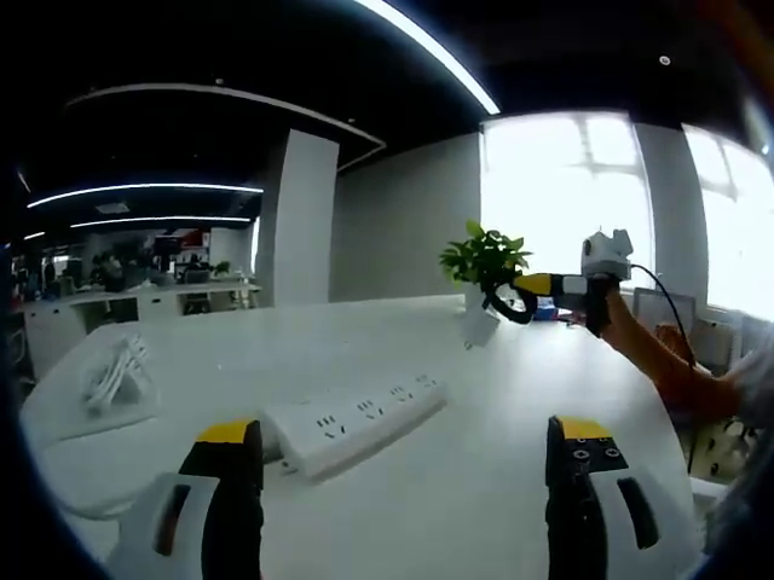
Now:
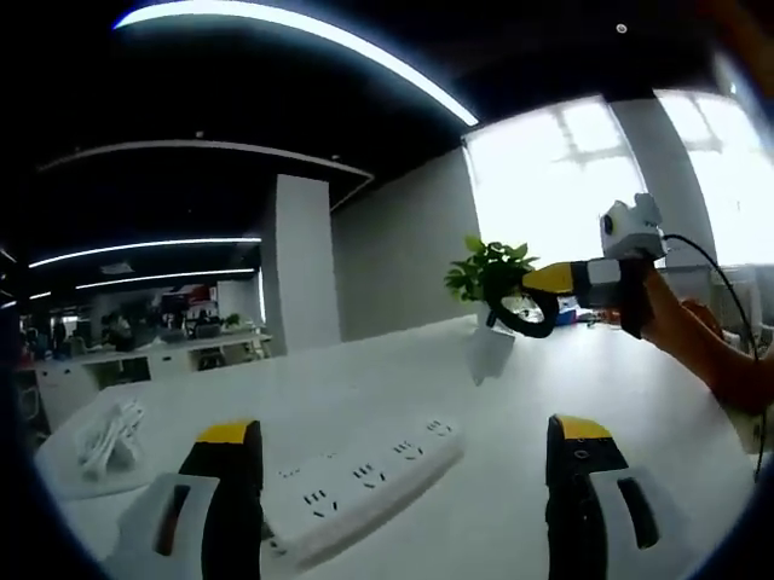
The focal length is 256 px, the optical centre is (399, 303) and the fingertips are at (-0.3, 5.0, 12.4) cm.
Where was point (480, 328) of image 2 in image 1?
[471, 308]
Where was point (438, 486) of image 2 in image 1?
[423, 426]
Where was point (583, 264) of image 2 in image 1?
[560, 276]
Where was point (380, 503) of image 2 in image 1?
[380, 432]
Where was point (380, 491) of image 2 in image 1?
[379, 422]
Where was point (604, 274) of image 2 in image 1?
[574, 287]
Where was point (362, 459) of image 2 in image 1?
[363, 396]
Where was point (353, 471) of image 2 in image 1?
[357, 404]
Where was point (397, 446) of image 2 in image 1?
[392, 389]
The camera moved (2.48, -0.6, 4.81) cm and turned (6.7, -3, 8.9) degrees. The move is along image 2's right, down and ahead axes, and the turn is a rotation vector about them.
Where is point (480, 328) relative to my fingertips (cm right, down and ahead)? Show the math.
Same point in image 1: (471, 308)
Lens distortion: small
With the camera's turn undone = (471, 308) rotated by (-6.7, 3, -8.9) degrees = (488, 326)
Parallax in x = 488 - 480 = 8 px, too small to triangulate
Estimated depth ~ 24.9 cm
Right of the camera ~ 8.3 cm
Down from the camera ~ 2.5 cm
Offset = (right, down, depth) - fingertips = (8.3, 2.5, 24.9) - (-0.3, 5.0, 12.4) = (8.6, -2.5, 12.5) cm
Between the fingers? no
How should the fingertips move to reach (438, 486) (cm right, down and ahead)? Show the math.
Same point in image 1: (423, 426)
Lens distortion: too large to triangulate
Estimated depth ~ 17.3 cm
Right of the camera ~ 3.3 cm
Down from the camera ~ 15.3 cm
Offset = (right, down, depth) - fingertips = (3.3, 15.3, 17.3) - (-0.3, 5.0, 12.4) = (3.6, 10.3, 4.9) cm
Between the fingers? no
